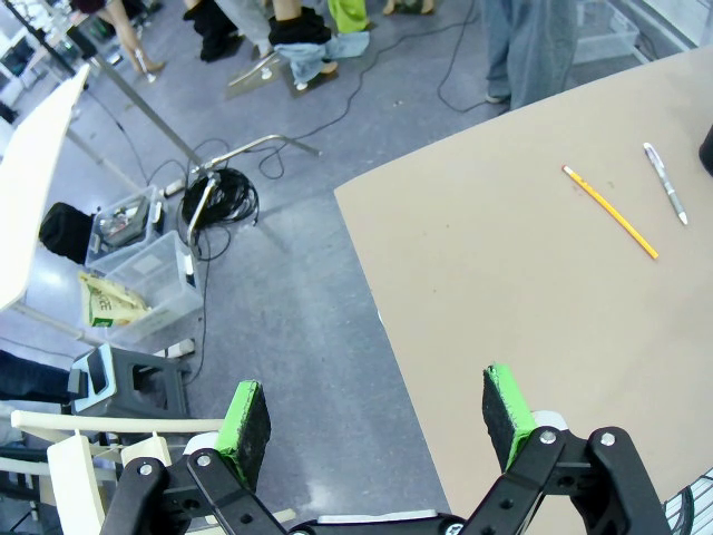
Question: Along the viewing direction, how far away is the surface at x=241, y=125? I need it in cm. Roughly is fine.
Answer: 216

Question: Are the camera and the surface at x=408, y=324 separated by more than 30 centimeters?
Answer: Yes.

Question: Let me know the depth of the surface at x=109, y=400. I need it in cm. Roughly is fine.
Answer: 116

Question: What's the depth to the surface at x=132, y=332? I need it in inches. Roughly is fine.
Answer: 68

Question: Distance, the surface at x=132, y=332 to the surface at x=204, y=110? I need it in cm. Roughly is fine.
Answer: 148

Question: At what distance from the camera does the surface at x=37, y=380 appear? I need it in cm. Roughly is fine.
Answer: 137

